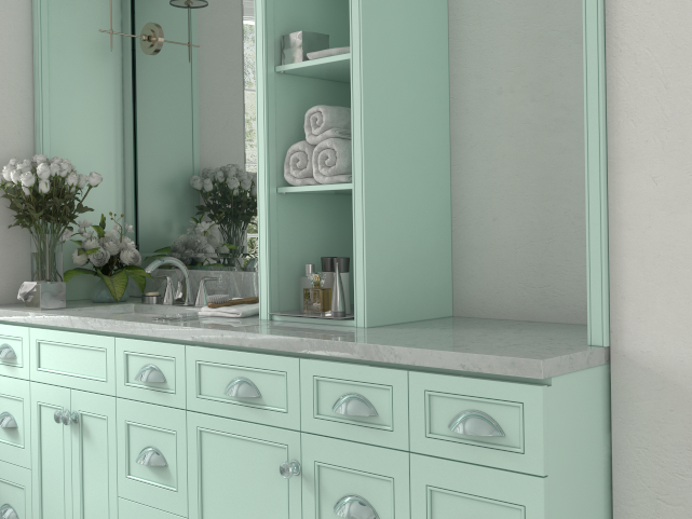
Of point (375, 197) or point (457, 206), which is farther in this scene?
point (457, 206)

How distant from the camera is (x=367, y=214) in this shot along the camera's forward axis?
2.96 m

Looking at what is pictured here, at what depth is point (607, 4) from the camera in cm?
237

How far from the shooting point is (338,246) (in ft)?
11.5

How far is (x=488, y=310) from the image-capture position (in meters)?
3.18

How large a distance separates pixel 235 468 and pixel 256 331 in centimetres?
44

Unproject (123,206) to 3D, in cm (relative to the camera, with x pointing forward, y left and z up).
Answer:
(459, 106, 25)

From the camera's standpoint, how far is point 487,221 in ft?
10.4

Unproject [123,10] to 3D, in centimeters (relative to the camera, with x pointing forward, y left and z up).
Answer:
(454, 105, 118)

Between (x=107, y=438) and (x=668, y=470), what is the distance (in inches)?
78.7

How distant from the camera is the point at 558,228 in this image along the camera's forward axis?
9.77 feet

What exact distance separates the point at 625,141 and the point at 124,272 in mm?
2440

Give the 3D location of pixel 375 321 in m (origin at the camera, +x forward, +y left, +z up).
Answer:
(2.99, -0.09, -0.19)

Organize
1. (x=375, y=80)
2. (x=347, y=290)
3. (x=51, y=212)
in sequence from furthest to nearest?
(x=51, y=212)
(x=347, y=290)
(x=375, y=80)

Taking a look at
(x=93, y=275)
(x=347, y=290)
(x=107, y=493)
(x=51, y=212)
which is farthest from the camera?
(x=93, y=275)

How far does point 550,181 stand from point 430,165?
1.36ft

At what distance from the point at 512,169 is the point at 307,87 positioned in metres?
0.81

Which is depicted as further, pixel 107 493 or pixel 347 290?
pixel 107 493

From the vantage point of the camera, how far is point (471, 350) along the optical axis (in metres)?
2.39

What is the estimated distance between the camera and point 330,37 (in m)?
3.47

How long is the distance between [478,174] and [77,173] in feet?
6.82

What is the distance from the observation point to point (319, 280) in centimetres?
762

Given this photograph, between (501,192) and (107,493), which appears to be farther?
(107,493)
